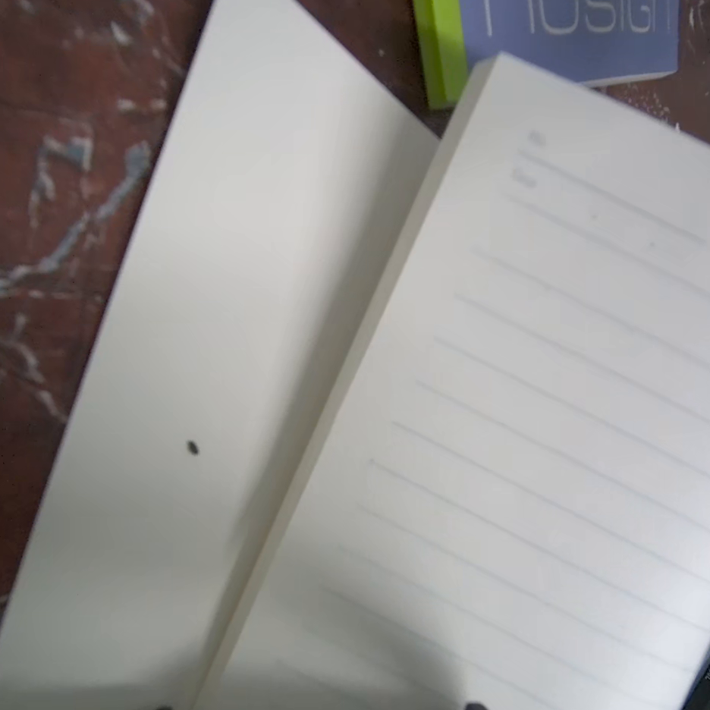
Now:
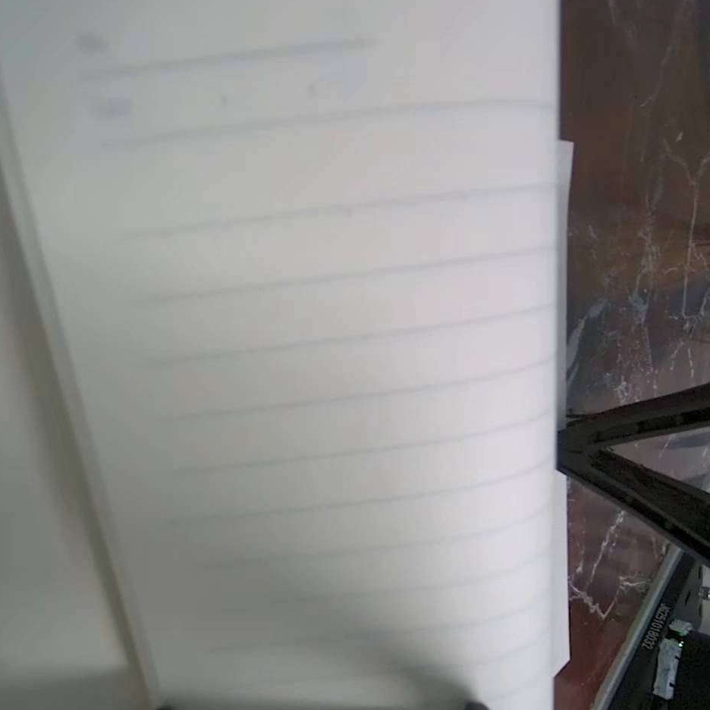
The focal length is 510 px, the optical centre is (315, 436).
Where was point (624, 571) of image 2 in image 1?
hidden
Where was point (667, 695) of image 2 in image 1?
out of view
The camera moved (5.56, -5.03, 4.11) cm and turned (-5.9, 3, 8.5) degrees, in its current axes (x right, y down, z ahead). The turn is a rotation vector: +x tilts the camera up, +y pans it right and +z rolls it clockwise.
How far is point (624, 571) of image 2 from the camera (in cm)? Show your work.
In image 1: hidden, so can't triangulate
Depth ≈ 30.4 cm
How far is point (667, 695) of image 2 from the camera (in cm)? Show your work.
In image 1: out of view, so can't triangulate
Depth ≈ 32.4 cm
